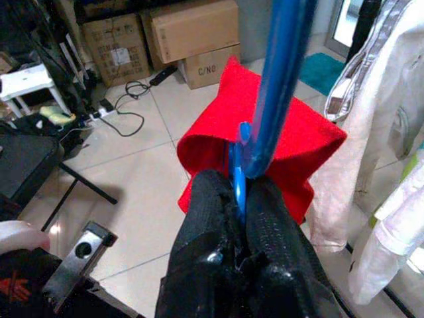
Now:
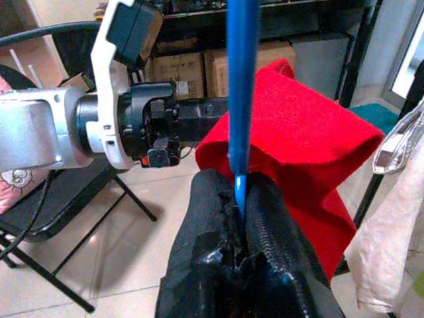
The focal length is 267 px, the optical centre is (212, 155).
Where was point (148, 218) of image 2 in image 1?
[108, 202]
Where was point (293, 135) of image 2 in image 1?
moved
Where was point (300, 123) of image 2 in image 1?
moved
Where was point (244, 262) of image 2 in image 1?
on the gripper
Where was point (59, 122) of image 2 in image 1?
out of view
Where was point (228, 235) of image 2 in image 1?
on the gripper
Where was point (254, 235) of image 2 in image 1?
on the gripper
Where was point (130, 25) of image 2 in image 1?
out of view
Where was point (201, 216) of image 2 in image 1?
on the gripper
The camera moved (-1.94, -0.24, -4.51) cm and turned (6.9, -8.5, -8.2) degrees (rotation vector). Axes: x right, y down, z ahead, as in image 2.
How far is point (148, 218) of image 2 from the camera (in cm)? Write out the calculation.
Same point in image 1: (108, 202)
Lens distortion: small
Without the rotation = (108, 202) rotated by (-6.9, 8.5, 8.2) degrees = (142, 221)
Disparity in x = 142 - 148 = -6 px, too small to triangulate
Depth by eye ~ 118.8 cm
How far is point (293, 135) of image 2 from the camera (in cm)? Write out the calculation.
Same point in image 1: it moved, so can't triangulate
Depth by eye ~ 9.8 cm
